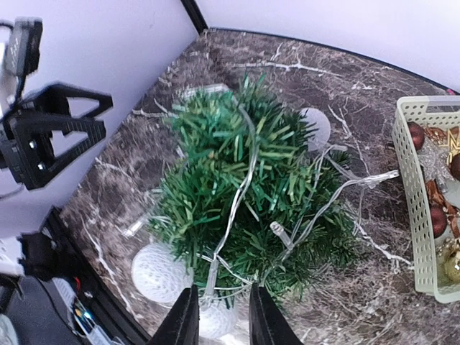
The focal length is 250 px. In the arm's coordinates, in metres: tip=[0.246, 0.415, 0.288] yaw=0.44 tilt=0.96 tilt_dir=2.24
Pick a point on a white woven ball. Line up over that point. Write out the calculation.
White woven ball: pixel (160, 278)
Going straight down, the gripper lands at: (282, 290)
Gap right in the image ≈ -0.069 m
Gap up in the image ≈ 0.010 m
Image right, in the arm's axes = (cos(yaw), sin(yaw)) = (cos(0.44), sin(0.44)) = (0.905, 0.426)
Image up, in the arm's axes = (-sin(yaw), cos(yaw)) = (-0.426, 0.905)
Move = gap right * image right + gap up * image up = -0.069 * (0.905, 0.426) + 0.010 * (-0.426, 0.905) = (-0.067, -0.020) m
New position = tip + move = (0.246, 0.415) + (-0.067, -0.020) = (0.179, 0.395) m
Length of the move = sqrt((-0.067)^2 + (-0.020)^2) = 0.070 m
Lined up before moving (within 0.02 m)? 0.070 >= 0.02, so no
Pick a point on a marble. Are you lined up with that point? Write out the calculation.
Marble: pixel (366, 303)
Going straight down, the gripper lands at: (282, 290)
Gap right in the image ≈ 0.124 m
Gap up in the image ≈ -0.036 m
Image right, in the arm's axes = (cos(yaw), sin(yaw)) = (cos(0.44), sin(0.44)) = (0.905, 0.426)
Image up, in the arm's axes = (-sin(yaw), cos(yaw)) = (-0.426, 0.905)
Move = gap right * image right + gap up * image up = 0.124 * (0.905, 0.426) + (-0.036) * (-0.426, 0.905) = (0.128, 0.020) m
New position = tip + move = (0.246, 0.415) + (0.128, 0.020) = (0.374, 0.435) m
Length of the move = sqrt(0.128^2 + 0.020^2) = 0.130 m
Lined up (within 0.02 m)? 0.130 >= 0.02, so no
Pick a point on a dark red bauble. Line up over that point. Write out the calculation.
Dark red bauble: pixel (417, 133)
Going straight down, the gripper lands at: (282, 290)
Gap right in the image ≈ 0.250 m
Gap up in the image ≈ 0.196 m
Image right, in the arm's axes = (cos(yaw), sin(yaw)) = (cos(0.44), sin(0.44)) = (0.905, 0.426)
Image up, in the arm's axes = (-sin(yaw), cos(yaw)) = (-0.426, 0.905)
Move = gap right * image right + gap up * image up = 0.250 * (0.905, 0.426) + 0.196 * (-0.426, 0.905) = (0.143, 0.284) m
New position = tip + move = (0.246, 0.415) + (0.143, 0.284) = (0.389, 0.699) m
Length of the move = sqrt(0.143^2 + 0.284^2) = 0.318 m
Lined up before moving (within 0.02 m)? 0.318 >= 0.02, so no
